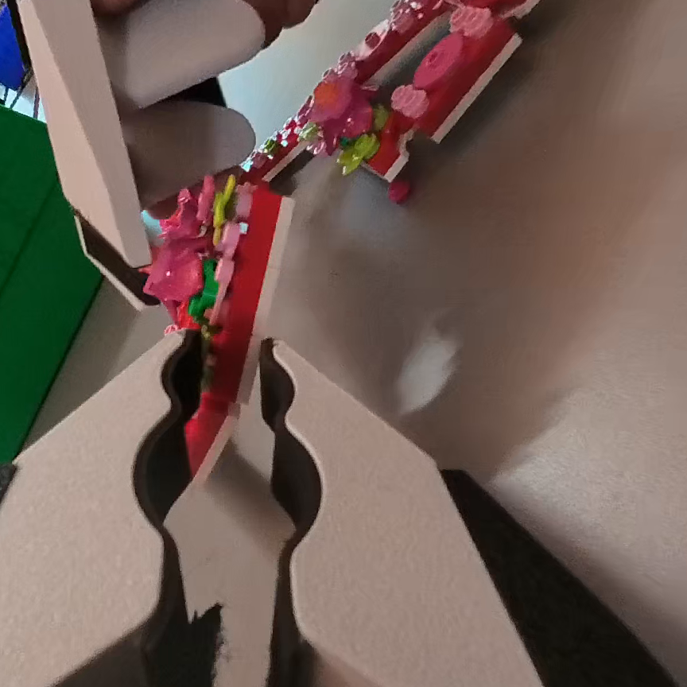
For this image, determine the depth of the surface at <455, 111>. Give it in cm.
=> 19.8 centimeters
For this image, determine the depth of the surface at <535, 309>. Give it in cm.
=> 16.1 centimeters
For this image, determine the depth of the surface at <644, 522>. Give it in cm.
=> 12.3 centimeters
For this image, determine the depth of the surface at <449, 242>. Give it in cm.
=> 19.1 centimeters
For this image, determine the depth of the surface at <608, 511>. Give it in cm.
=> 12.8 centimeters
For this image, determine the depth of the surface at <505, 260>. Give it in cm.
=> 17.5 centimeters
